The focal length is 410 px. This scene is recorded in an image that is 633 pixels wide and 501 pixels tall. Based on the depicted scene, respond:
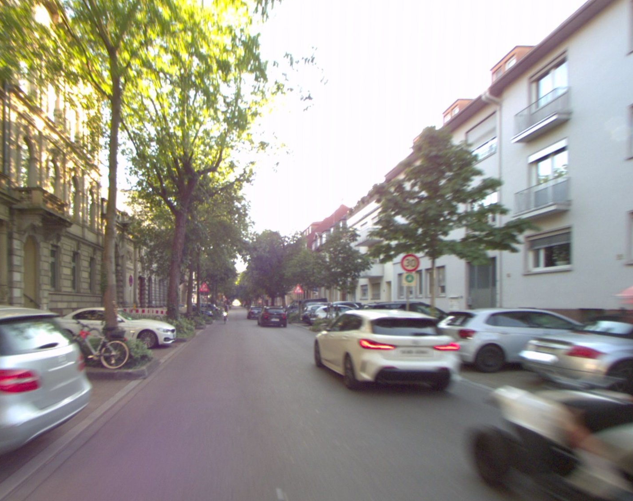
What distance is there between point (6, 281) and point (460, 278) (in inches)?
814

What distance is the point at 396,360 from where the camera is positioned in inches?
259

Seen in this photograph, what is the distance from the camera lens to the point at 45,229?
1550 centimetres

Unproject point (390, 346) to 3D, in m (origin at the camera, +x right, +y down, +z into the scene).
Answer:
(1.10, 1.55, 6.67)

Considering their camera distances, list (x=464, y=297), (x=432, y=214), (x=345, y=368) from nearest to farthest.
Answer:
1. (x=345, y=368)
2. (x=432, y=214)
3. (x=464, y=297)

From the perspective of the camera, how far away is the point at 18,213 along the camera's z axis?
519 inches

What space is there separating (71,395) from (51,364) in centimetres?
53

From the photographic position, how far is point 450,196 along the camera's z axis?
11.9m

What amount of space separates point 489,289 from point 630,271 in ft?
22.7

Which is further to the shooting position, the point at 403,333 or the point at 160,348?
the point at 160,348

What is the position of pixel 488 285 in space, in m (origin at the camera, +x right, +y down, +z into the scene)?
(8.18, 1.91, 22.44)

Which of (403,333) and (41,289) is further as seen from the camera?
(41,289)

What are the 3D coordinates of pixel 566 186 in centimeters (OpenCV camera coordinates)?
(829, -200, 1668)

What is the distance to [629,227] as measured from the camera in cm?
1412

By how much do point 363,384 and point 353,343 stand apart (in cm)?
93

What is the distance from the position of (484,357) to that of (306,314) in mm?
20080

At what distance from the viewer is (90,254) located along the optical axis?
21.3 metres

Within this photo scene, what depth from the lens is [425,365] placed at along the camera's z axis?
6.56 metres

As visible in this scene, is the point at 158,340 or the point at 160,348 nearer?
the point at 158,340

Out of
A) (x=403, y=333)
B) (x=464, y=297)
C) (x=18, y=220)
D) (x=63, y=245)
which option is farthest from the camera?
(x=464, y=297)

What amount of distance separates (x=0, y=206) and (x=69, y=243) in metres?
6.39

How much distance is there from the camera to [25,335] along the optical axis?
11.2 feet

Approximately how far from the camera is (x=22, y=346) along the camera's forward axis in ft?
11.2
